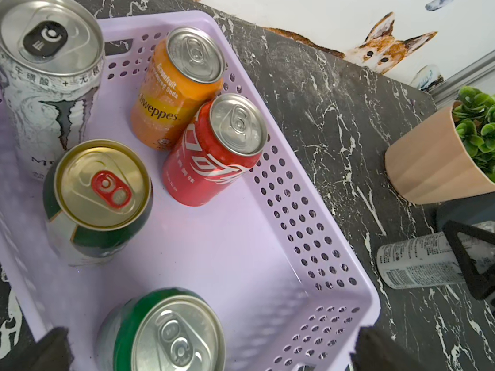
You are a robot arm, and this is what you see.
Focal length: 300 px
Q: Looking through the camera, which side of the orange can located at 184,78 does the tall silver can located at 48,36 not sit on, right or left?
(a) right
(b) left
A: (a) right
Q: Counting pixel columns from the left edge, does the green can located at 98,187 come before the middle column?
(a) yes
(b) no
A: (a) yes
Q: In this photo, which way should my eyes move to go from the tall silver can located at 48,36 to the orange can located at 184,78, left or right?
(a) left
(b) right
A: (b) right
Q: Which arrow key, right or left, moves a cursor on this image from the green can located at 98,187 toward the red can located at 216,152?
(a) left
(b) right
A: (b) right
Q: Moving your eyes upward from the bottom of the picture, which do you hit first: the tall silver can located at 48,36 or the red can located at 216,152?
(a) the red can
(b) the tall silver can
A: (a) the red can
